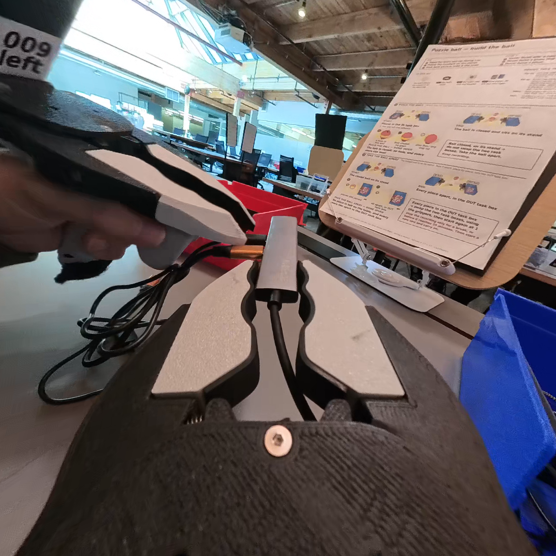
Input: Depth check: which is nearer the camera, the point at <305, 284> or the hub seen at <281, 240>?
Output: Closer: the point at <305, 284>
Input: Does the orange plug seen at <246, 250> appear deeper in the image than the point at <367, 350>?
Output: Yep
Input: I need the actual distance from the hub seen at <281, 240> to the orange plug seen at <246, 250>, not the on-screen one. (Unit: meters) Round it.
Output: About 0.02m, straight-line.
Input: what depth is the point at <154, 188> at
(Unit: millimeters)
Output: It's 125mm away.
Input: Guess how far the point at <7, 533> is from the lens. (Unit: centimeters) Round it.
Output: Looks like 10cm.
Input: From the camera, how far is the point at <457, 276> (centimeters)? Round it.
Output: Maybe 35cm.
